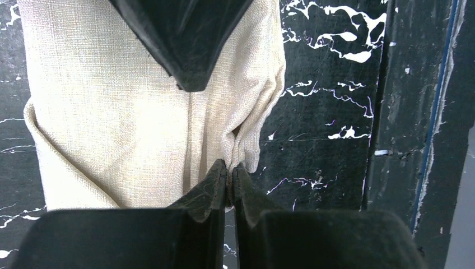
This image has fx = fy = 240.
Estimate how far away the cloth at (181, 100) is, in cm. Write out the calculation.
True size ~ 14.7 cm
Opposite edges: (26, 105), (278, 98)
Size in pixels = sqrt((278 - 26)**2 + (105 - 98)**2) = 252 px
Depth = focal length * true size / size in pixels = 240 * 14.7 / 252 = 14.0 cm
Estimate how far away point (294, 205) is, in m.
0.208
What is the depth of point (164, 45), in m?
0.092
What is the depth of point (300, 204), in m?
0.210
